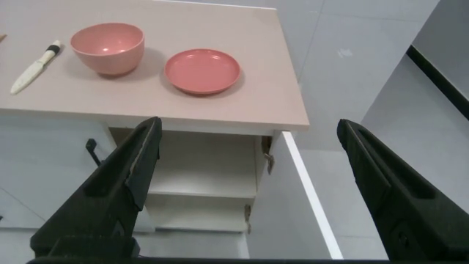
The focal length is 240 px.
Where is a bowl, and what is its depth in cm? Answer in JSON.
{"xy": [107, 47], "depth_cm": 54.9}
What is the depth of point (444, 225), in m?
0.066
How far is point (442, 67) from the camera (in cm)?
184.2
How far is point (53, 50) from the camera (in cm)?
55.4
